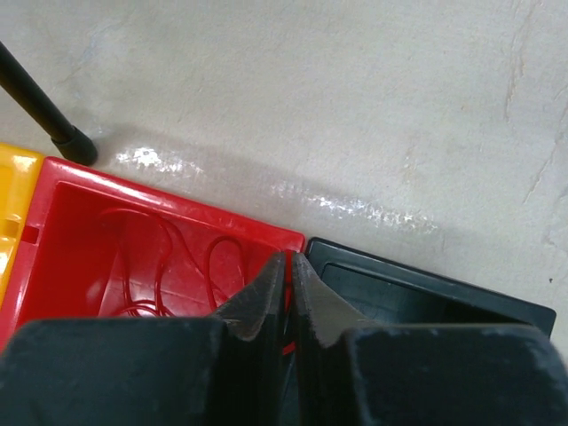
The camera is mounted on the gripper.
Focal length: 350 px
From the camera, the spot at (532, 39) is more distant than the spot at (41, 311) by 3 inches.
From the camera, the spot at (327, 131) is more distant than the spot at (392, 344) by 8 inches.
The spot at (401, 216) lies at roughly 9 inches from the camera.
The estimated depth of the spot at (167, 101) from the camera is 9 inches.
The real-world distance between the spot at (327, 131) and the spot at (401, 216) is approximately 3 inches.
